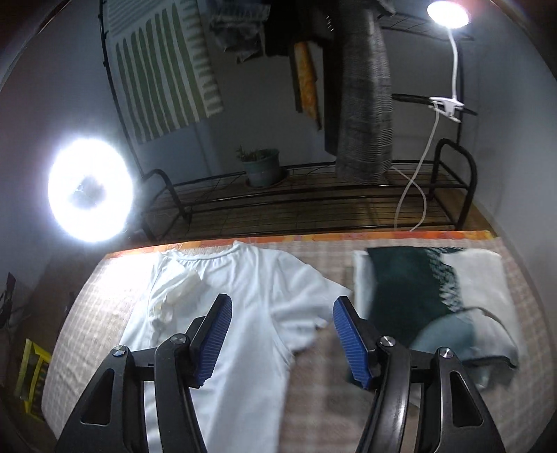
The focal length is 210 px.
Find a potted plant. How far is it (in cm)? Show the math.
Pixel: (261, 166)
Edge pixels: (244, 168), (279, 161)
Span in the image = √((279 − 244)² + (168 − 161)²) = 36 px
Real span ≈ 13.4 cm
Distance = focal length × real span / span in the image = 210 × 13.4 / 36 = 78.2 cm
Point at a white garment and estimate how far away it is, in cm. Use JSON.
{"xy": [281, 298], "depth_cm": 32.4}
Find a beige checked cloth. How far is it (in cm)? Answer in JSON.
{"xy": [326, 411], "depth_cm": 19.5}
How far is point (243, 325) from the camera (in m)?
0.297
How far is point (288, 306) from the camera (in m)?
0.307
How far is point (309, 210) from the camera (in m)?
1.029
